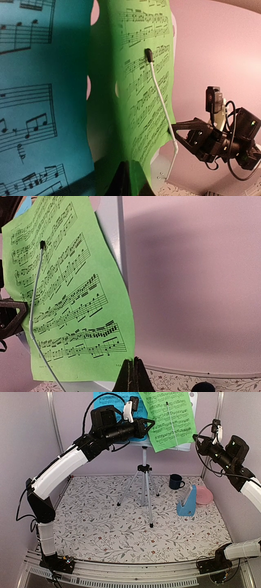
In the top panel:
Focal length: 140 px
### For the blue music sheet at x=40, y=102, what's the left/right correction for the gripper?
left 3.5 centimeters

